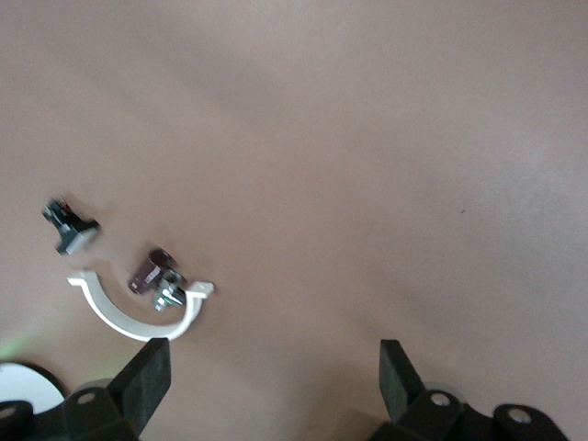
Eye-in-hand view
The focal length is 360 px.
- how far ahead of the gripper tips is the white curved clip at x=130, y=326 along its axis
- 12.7 in
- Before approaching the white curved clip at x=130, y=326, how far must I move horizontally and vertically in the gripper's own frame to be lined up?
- left 8.8 in, down 4.3 in
